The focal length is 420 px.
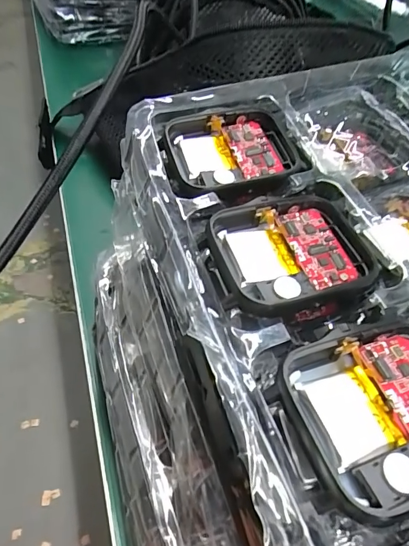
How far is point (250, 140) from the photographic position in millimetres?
155

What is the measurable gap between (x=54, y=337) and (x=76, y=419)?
224 millimetres

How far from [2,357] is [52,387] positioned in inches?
5.77

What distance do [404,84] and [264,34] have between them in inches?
4.57

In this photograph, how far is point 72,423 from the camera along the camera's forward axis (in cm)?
90.3

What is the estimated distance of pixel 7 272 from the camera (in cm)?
113.7

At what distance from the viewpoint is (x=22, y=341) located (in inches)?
40.04

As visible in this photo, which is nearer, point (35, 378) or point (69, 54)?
point (69, 54)

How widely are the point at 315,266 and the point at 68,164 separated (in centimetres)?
9.6

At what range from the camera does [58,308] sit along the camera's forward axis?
109.1 centimetres

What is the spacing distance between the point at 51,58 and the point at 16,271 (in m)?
0.746

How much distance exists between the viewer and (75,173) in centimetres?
34.2

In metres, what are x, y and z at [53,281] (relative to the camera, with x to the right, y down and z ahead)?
(-0.416, 0.022, 1.141)

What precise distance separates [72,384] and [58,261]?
393 millimetres

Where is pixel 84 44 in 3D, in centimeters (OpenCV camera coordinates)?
(-13.7, -26.2, 47.7)

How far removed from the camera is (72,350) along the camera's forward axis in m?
1.010

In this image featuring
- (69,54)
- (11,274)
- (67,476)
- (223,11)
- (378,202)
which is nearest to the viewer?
(378,202)

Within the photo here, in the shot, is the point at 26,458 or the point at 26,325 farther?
the point at 26,325

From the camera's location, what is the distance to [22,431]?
89.2cm

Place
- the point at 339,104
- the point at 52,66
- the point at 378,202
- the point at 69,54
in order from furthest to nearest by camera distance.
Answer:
the point at 52,66 → the point at 69,54 → the point at 339,104 → the point at 378,202

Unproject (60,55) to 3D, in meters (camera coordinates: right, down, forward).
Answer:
(-0.178, -0.269, 0.516)

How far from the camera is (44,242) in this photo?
123.2 cm

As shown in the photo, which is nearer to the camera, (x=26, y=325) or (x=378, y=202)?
(x=378, y=202)
